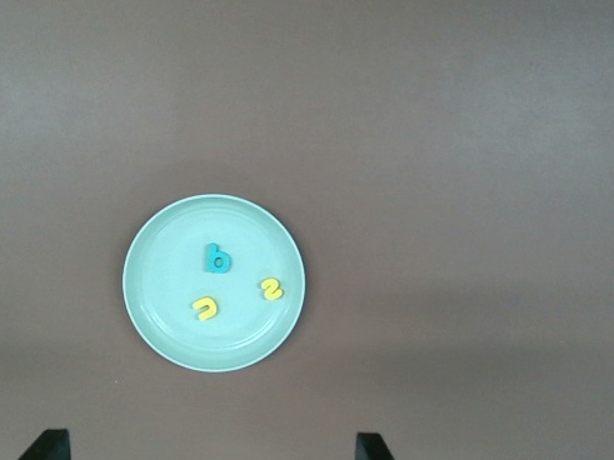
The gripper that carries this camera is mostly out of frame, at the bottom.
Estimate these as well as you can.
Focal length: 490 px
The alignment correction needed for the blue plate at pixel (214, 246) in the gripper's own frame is 1.0 in left and 1.5 in up.
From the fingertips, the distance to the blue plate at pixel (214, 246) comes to 15.1 in.
